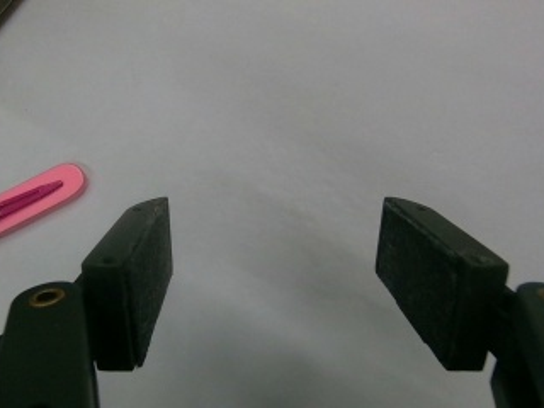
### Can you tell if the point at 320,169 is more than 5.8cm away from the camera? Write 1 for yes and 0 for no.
1

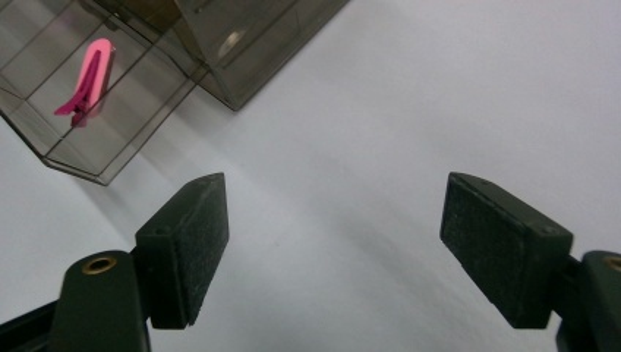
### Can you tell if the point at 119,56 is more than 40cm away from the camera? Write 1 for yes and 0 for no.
0

